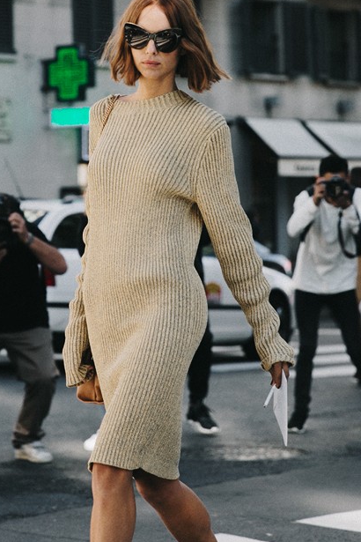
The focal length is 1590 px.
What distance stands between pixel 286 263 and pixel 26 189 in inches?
332

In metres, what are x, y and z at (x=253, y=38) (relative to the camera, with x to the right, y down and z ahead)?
(1.43, -4.56, 31.11)

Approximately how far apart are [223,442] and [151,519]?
113 inches

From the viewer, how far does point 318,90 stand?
3231cm

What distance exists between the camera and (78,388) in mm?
4727

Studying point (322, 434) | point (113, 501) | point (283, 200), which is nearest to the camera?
point (113, 501)

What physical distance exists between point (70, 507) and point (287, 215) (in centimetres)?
2386

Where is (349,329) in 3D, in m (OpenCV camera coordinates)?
(1.14, 0.39, 10.72)

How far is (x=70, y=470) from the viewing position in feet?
29.1

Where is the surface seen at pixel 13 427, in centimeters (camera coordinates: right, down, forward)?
(-111, 104, 1058)

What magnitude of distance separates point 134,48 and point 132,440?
1120 millimetres

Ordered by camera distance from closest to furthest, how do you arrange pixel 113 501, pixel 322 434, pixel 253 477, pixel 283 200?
pixel 113 501
pixel 253 477
pixel 322 434
pixel 283 200

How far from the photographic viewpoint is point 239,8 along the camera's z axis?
101 ft

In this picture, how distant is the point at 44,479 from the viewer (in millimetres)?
8522

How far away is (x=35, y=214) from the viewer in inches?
591

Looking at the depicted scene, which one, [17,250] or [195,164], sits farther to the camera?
[17,250]

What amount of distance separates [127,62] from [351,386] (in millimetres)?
9109

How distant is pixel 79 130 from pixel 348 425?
16355 mm

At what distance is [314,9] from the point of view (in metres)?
32.3

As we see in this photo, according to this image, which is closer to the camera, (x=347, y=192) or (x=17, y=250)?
(x=17, y=250)

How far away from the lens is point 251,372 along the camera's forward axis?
14.7m

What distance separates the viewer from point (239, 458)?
936cm

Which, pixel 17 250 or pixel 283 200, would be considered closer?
pixel 17 250
